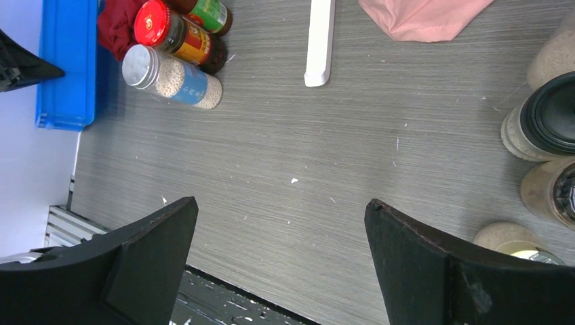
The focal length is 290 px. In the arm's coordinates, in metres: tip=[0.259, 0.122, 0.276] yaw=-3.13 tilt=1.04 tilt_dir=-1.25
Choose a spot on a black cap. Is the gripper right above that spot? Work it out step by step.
Black cap: pixel (548, 112)
Spot straight below the gripper: (374, 196)
Error right in the picture ≈ 0.152 m
Error up in the picture ≈ 0.065 m
Picture right, in the arm's axes = (cos(yaw), sin(yaw)) = (cos(-3.13), sin(-3.13)) = (-1.000, -0.012)
Picture up, in the arm's axes = (-sin(yaw), cos(yaw)) = (0.012, -1.000)
Move = error right · picture right + error up · picture up = 0.152 · (-1.000, -0.012) + 0.065 · (0.012, -1.000) = (-0.151, -0.067) m
New position = tip + move = (0.259, 0.122) + (-0.151, -0.067) = (0.108, 0.055) m
Distance to move = √((-0.151)² + (-0.067)²) = 0.165 m
Lined up (within 0.02 m)? 0.165 ≥ 0.02, so no
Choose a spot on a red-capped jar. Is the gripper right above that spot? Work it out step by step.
Red-capped jar: pixel (164, 32)
Spot straight below the gripper: (374, 196)
Error right in the picture ≈ -0.243 m
Error up in the picture ≈ 0.221 m
Picture right, in the arm's axes = (cos(yaw), sin(yaw)) = (cos(-3.13), sin(-3.13)) = (-1.000, -0.012)
Picture up, in the arm's axes = (-sin(yaw), cos(yaw)) = (0.012, -1.000)
Move = error right · picture right + error up · picture up = -0.243 · (-1.000, -0.012) + 0.221 · (0.012, -1.000) = (0.246, -0.218) m
New position = tip + move = (0.259, 0.122) + (0.246, -0.218) = (0.505, -0.096) m
Distance to move = √(0.246² + (-0.218)²) = 0.329 m
Lined up (within 0.02 m)? 0.329 ≥ 0.02, so no
